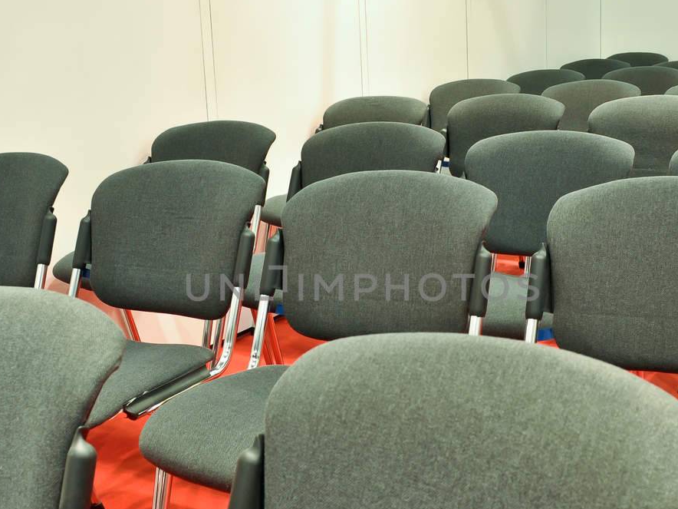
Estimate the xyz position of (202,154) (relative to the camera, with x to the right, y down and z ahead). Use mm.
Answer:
(-577, -420, 4335)

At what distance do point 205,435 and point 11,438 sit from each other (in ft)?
2.45

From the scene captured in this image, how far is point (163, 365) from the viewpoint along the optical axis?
109 inches

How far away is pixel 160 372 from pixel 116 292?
41cm

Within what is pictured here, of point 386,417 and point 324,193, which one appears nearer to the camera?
point 386,417

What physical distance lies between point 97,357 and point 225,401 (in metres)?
0.92

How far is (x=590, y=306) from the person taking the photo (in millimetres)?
2287

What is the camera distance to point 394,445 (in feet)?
3.98

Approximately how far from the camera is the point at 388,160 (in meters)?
4.02

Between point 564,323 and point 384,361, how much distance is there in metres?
1.17

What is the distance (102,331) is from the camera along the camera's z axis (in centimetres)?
155

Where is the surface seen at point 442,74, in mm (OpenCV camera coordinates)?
(704, -1226, 6978)

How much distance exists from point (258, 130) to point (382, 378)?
319cm

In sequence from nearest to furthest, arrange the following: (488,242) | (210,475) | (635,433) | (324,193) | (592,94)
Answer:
1. (635,433)
2. (210,475)
3. (324,193)
4. (488,242)
5. (592,94)

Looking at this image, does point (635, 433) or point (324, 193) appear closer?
point (635, 433)

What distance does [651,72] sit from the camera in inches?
259

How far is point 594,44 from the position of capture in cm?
932

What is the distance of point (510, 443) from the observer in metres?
1.14

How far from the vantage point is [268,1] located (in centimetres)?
522

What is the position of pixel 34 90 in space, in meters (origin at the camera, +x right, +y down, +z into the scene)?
(-1.17, -0.63, 3.97)

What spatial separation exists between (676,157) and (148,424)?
175cm

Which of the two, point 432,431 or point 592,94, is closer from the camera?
point 432,431

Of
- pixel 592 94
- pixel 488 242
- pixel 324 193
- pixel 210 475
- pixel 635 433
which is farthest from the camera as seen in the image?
pixel 592 94
